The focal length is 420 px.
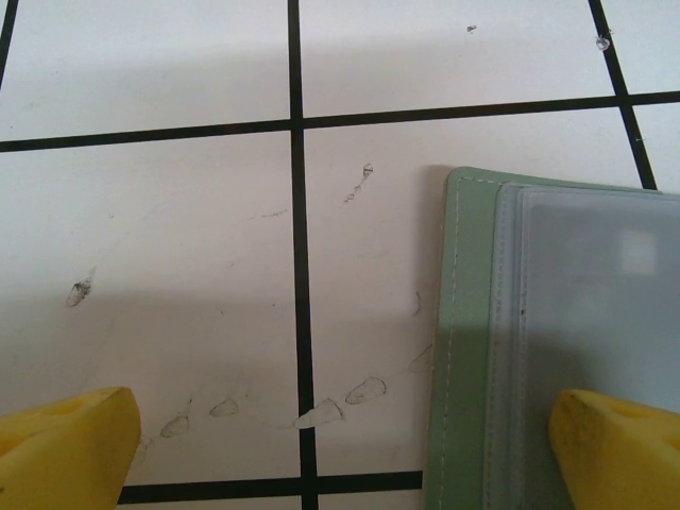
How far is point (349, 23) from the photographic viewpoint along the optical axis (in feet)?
0.46

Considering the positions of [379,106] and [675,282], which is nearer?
[675,282]

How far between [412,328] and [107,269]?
0.09m

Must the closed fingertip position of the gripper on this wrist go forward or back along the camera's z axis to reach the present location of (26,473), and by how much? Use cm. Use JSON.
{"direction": "back", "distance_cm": 3.1}

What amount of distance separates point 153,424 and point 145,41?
122 millimetres

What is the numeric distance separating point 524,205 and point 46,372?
0.14m

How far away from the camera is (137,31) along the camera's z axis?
142 millimetres

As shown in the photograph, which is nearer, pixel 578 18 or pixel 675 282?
pixel 675 282

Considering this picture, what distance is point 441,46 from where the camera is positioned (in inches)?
5.31

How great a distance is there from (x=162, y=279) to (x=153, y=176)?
1.28 inches

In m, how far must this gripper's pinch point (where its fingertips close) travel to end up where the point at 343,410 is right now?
0.01

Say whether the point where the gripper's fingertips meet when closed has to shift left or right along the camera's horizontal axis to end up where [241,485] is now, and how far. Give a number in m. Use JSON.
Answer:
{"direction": "left", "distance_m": 0.025}

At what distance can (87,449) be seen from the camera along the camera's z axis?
77 millimetres

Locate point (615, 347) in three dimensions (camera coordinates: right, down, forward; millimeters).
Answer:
(66, 22, 100)

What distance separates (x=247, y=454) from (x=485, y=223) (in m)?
0.09

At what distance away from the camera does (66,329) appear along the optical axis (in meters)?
0.11

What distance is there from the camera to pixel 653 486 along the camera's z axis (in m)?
0.07

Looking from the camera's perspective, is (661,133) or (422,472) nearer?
(422,472)

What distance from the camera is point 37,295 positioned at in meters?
0.12

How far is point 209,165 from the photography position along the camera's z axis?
0.414 ft

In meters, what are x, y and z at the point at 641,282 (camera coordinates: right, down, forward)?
(0.076, 0.006, 0.104)

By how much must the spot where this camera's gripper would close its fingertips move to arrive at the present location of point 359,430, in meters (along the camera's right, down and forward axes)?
(0.004, 0.008, 0.009)

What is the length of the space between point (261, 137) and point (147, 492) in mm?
100

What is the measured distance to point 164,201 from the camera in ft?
0.41

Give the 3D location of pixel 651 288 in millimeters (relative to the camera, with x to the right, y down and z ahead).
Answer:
(78, 8, 103)
